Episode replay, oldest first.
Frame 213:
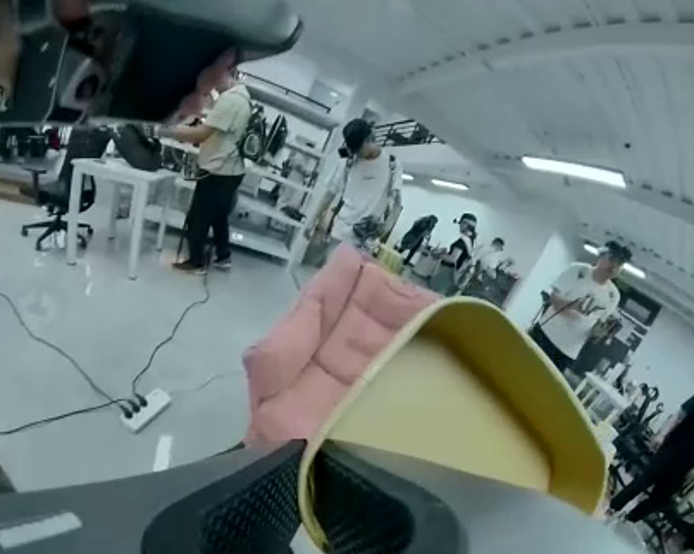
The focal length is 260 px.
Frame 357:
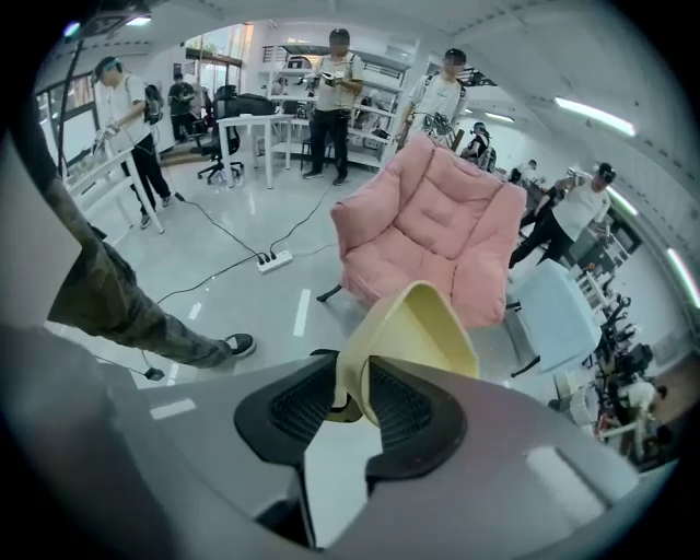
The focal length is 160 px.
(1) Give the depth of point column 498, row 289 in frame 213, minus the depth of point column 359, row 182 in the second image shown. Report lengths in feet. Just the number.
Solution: 8.7
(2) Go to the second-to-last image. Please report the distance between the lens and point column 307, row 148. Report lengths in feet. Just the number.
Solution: 10.2
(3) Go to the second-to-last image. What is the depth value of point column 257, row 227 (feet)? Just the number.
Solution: 12.3
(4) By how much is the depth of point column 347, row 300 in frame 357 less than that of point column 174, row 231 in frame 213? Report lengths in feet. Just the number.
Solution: 5.7
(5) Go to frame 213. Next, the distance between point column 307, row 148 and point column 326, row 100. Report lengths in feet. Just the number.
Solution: 20.0
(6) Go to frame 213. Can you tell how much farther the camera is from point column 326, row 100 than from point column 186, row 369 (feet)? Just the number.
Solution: 21.5
